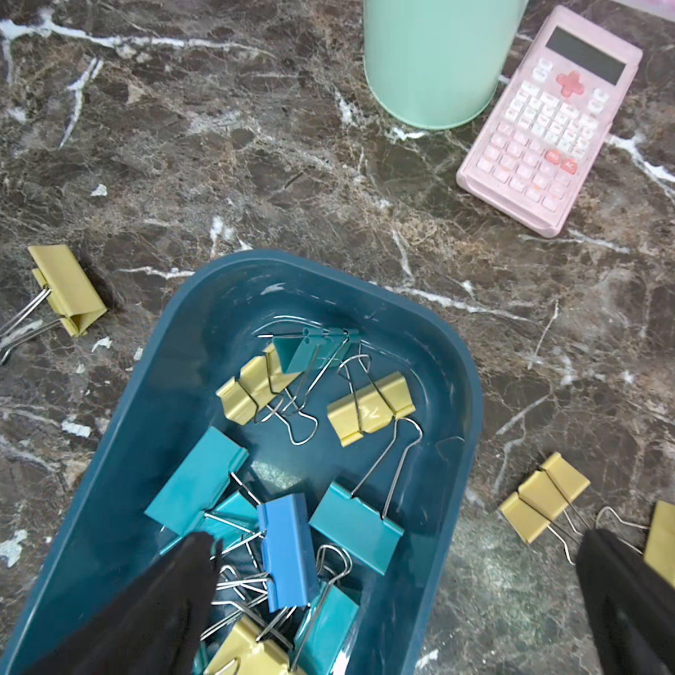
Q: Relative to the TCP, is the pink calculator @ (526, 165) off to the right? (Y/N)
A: Y
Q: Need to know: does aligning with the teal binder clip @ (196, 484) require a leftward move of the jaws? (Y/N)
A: Y
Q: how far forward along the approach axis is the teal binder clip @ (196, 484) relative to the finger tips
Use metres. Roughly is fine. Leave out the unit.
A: 0.09
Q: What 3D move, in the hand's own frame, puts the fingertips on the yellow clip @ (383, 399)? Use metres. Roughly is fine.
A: left 0.01, down 0.05, forward 0.13
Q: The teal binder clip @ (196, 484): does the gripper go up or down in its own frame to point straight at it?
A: down
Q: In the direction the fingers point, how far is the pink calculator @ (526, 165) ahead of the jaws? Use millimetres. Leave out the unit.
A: 228
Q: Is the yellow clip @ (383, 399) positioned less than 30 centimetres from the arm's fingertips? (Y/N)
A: Y
